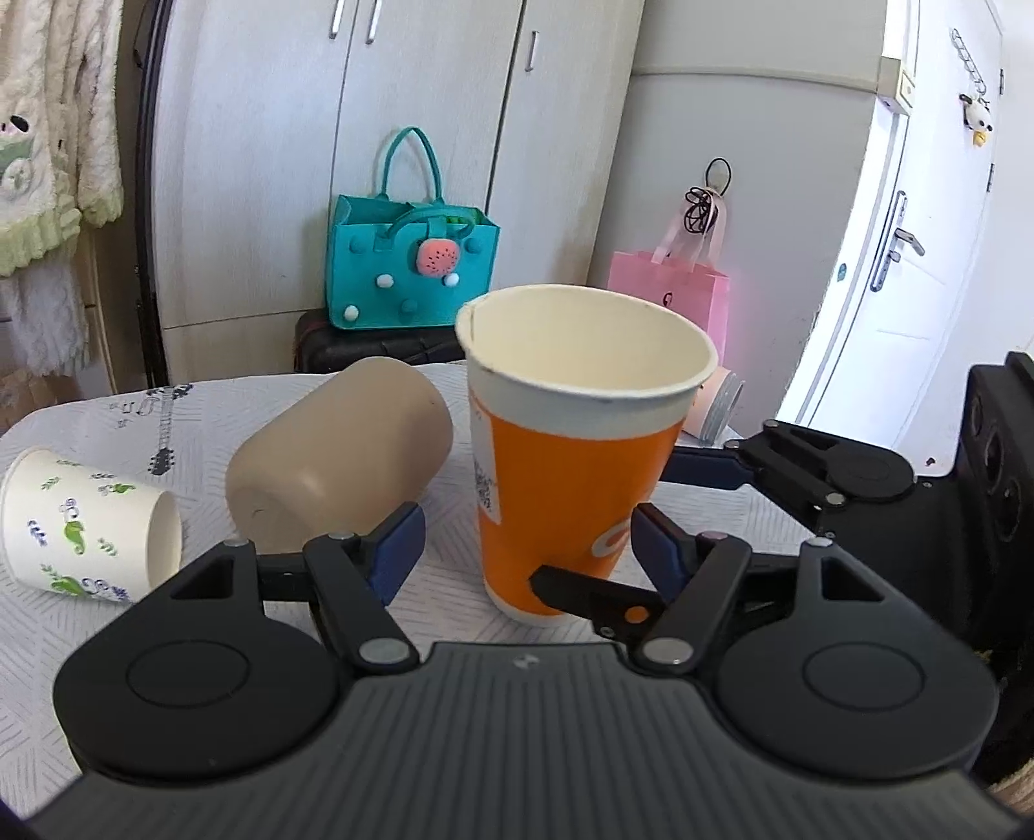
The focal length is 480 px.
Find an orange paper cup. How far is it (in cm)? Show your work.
Position in the image: (626, 369)
Edge pixels: (580, 287), (612, 570)
Apparent span = sqrt((612 - 580)^2 + (570 - 287)^2) = 285 px
Actual span: about 11.1 cm
Depth = focal length * actual span / apparent span = 480 * 11.1 / 285 = 18.7 cm
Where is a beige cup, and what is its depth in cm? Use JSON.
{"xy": [357, 447], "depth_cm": 18.9}
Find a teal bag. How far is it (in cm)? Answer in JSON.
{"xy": [400, 263], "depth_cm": 74.7}
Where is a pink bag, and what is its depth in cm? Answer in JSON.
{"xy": [691, 287], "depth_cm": 89.7}
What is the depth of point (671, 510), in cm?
29.4
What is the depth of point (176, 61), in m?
0.489
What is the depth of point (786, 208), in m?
0.747
